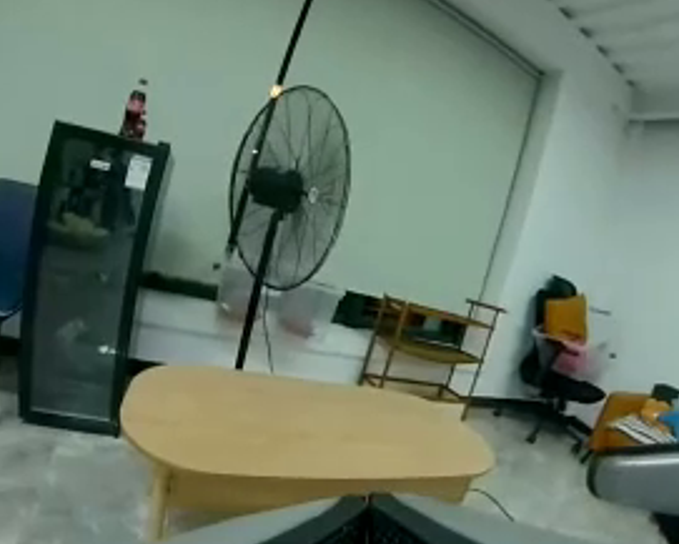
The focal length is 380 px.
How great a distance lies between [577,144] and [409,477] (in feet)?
9.288

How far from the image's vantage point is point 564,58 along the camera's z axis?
92.16 inches

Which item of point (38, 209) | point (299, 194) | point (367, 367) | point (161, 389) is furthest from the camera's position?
point (367, 367)

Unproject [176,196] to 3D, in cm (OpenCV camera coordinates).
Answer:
(-83.6, -39.4, 188.4)

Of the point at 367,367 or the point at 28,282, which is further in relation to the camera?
the point at 367,367

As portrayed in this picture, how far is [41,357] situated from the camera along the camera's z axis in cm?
112.0

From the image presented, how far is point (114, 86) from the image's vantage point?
5.484 feet

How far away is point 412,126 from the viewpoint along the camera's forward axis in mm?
2278

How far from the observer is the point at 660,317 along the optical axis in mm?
2270

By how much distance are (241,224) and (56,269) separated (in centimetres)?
69.1

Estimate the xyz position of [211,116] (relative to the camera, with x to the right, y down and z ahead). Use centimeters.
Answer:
(-65.9, -80.5, 187.1)

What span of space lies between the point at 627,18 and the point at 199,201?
298.4cm

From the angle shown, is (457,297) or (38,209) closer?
(38,209)

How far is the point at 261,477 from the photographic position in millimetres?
649

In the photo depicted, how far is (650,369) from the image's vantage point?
223.5 cm

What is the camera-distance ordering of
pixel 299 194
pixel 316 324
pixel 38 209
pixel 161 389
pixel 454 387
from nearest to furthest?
1. pixel 161 389
2. pixel 38 209
3. pixel 299 194
4. pixel 316 324
5. pixel 454 387

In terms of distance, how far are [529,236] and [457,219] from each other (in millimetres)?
556

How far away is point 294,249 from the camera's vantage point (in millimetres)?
1551

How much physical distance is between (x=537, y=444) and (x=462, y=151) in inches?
81.09

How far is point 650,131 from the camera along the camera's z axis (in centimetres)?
261.6

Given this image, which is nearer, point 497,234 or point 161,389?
point 161,389

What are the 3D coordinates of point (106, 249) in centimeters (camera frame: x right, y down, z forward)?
(-76.5, -8.5, 115.6)

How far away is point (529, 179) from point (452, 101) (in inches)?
30.92
